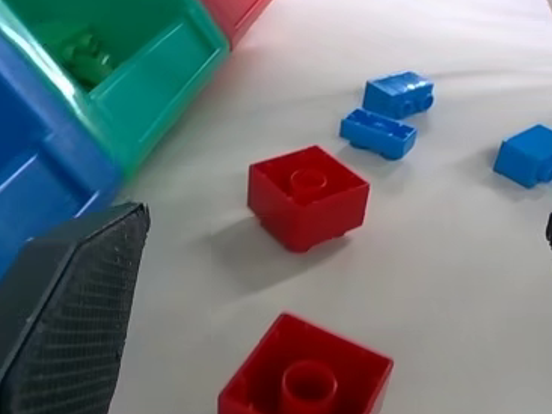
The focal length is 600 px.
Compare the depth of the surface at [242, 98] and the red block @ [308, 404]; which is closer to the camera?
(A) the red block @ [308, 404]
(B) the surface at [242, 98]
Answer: (A) the red block @ [308, 404]
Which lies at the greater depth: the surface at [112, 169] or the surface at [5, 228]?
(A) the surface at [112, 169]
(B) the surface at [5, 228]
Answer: (A) the surface at [112, 169]
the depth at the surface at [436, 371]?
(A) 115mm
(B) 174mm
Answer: (B) 174mm
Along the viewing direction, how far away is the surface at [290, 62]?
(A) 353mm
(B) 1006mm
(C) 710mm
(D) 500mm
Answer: (A) 353mm
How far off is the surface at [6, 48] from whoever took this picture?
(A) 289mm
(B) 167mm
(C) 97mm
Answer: (B) 167mm
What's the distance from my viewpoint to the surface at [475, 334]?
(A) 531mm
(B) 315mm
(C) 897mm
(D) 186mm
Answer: (D) 186mm
